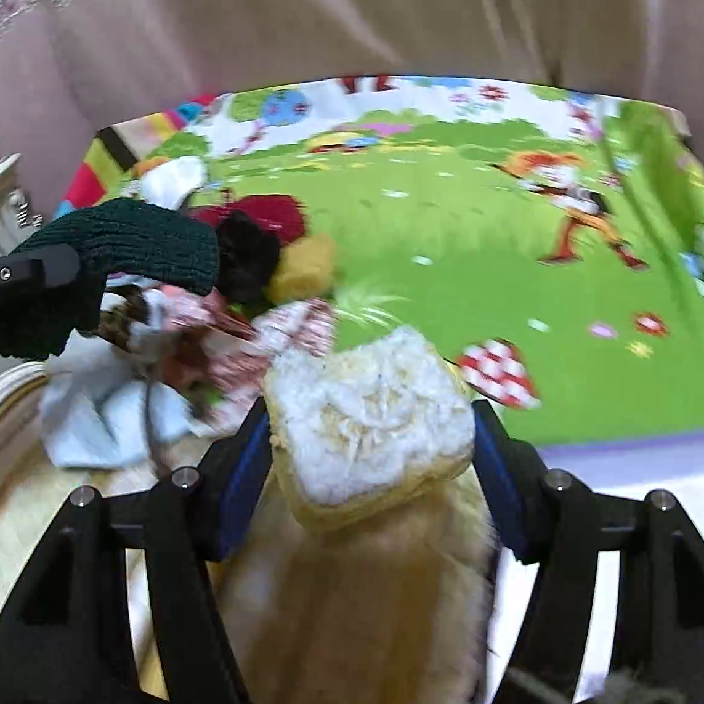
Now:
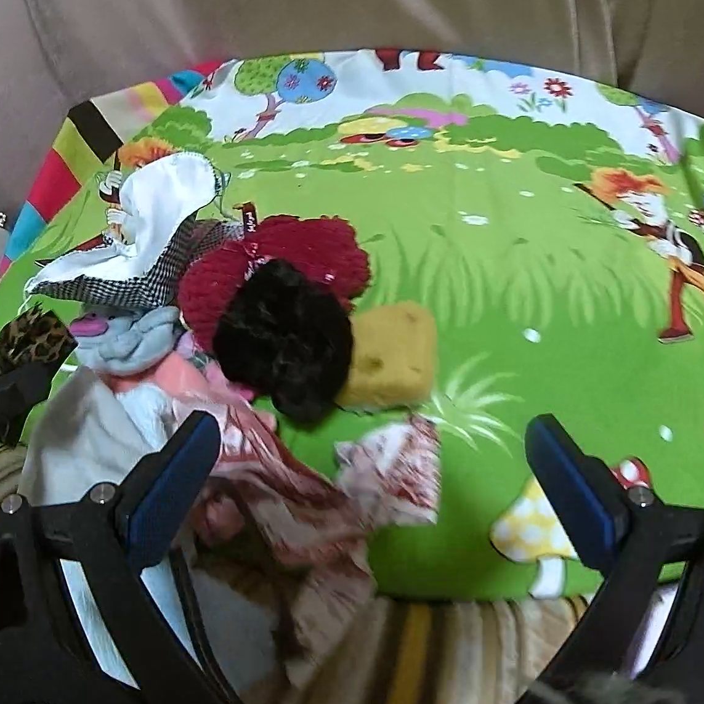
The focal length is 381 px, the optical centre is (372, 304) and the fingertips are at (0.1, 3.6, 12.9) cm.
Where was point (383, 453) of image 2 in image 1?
[288, 319]
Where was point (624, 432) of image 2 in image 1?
[494, 322]
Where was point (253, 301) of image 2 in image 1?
[221, 236]
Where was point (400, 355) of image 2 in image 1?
[306, 257]
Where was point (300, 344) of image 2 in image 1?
[247, 258]
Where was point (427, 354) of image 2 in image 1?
[326, 257]
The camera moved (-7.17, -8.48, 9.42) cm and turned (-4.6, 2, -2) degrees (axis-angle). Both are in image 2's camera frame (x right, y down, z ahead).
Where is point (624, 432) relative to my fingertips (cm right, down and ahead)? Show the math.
Match in image 1: (494, 322)
Lens distortion: too large to triangulate
Estimated depth ~ 18.8 cm
Right of the camera ~ 15.6 cm
Down from the camera ~ 8.0 cm
Offset = (right, down, depth) - fingertips = (15.6, 8.0, 18.8) - (0.1, 3.6, 12.9) = (15.5, 4.4, 5.9) cm
If I closed now, would that point be between the fingertips? no
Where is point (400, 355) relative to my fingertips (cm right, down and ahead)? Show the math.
Match in image 1: (306, 257)
Lens distortion: small
Corrected for the turn = (306, 257) rotated by (4.6, -2, 2) degrees = (293, 223)
Disparity in y = 223 - 355 = -132 px
Pixels from centre = 223 - 304 = -81 px
Depth = (focal length * move down - pixels from centre * move ahead) / disparity = (381 * (-8.48) - (-81) * 9.42) / (-132) = (-3230.88 - (-763.02)) / (-132) = -2467.86 / (-132) = 18.7 cm
Right of the camera = (x - centre x) * depth / focal length = (400 - 372) * 18.7 / 381 = 1.4 cm
Down from the camera = (y - centre y) * depth / focal length = (355 - 304) * 18.7 / 381 = 2.5 cm
Offset = (right, down, depth) - fingertips = (1.4, 2.5, 18.7) - (0.1, 3.6, 12.9) = (1.3, -1.1, 5.8) cm
If I closed now, would that point be between the fingertips? no
